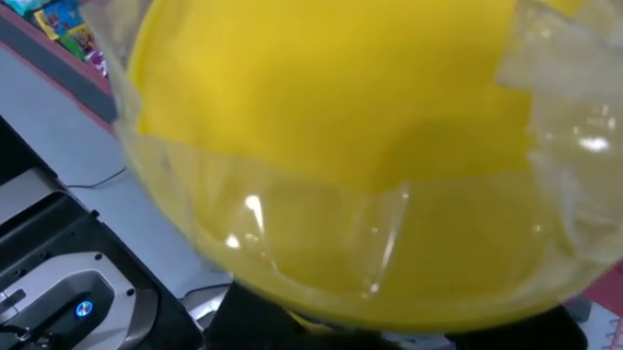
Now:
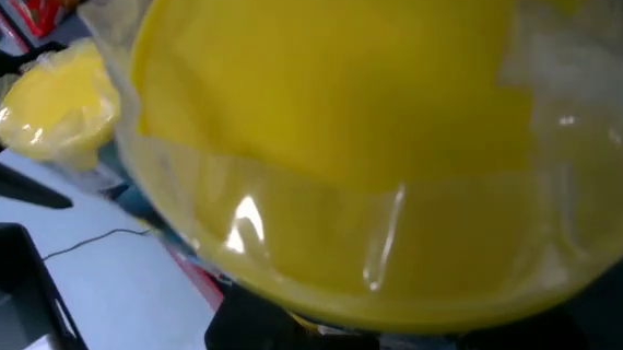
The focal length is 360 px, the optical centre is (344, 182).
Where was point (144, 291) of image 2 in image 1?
hidden
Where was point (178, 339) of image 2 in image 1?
hidden
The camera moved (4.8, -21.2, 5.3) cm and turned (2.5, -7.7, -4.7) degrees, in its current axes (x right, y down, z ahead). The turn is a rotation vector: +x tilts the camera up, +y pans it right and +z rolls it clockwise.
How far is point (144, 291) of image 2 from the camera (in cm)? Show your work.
Same point in image 1: hidden, so can't triangulate
Depth by eye ≈ 138.7 cm
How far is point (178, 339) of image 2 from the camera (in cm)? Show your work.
Same point in image 1: hidden, so can't triangulate
Depth by eye ≈ 128.1 cm
